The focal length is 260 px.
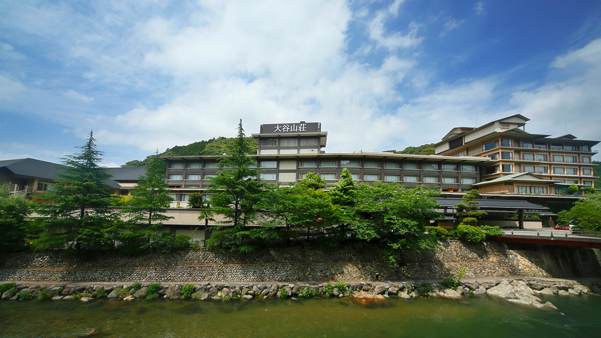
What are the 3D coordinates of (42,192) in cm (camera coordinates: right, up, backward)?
(-3157, -286, -3197)

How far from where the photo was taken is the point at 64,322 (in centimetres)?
1367

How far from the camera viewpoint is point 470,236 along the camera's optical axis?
22.4 metres

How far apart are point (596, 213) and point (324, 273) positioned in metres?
25.8

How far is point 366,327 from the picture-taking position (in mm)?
13859

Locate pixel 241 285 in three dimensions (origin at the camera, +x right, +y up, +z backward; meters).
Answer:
(-4.06, -7.99, -17.94)

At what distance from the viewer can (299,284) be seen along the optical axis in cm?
1845

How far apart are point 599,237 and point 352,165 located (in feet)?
82.9

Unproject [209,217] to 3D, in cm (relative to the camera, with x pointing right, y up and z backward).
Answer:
(-711, -381, -2045)

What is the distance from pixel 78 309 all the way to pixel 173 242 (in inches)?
244

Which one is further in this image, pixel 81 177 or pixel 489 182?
pixel 489 182

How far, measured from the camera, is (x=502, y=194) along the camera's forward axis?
37906 millimetres

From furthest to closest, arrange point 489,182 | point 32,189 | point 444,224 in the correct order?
point 489,182, point 32,189, point 444,224

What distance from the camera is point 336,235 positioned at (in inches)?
848

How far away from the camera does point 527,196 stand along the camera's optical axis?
125 feet

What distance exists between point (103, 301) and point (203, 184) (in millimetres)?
25742

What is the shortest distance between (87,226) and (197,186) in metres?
23.1

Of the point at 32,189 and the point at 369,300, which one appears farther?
the point at 32,189

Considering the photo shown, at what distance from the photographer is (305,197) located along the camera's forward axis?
19109 millimetres

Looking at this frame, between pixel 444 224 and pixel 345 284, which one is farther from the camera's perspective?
pixel 444 224

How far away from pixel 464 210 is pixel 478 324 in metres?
13.9

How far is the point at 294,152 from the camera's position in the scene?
40.9 metres

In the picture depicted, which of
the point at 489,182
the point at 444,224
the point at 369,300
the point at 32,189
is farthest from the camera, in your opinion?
the point at 489,182
